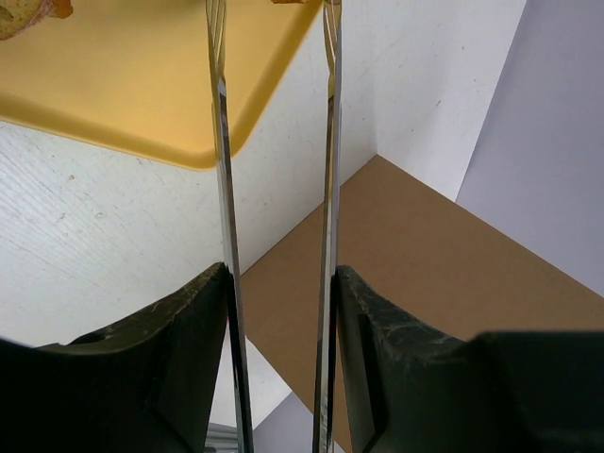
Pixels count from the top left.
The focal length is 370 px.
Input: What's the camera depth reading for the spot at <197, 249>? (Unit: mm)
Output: 332 mm
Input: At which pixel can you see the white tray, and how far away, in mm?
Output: I can't spot any white tray.
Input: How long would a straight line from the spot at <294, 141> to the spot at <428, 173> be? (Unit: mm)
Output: 370 mm
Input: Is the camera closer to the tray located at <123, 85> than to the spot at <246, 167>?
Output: Yes
